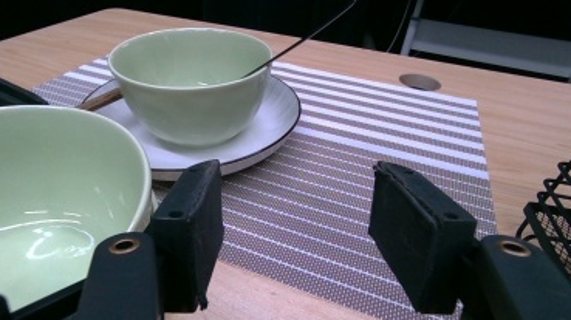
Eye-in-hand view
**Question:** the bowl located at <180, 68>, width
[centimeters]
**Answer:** My estimate is 9.7 centimeters.

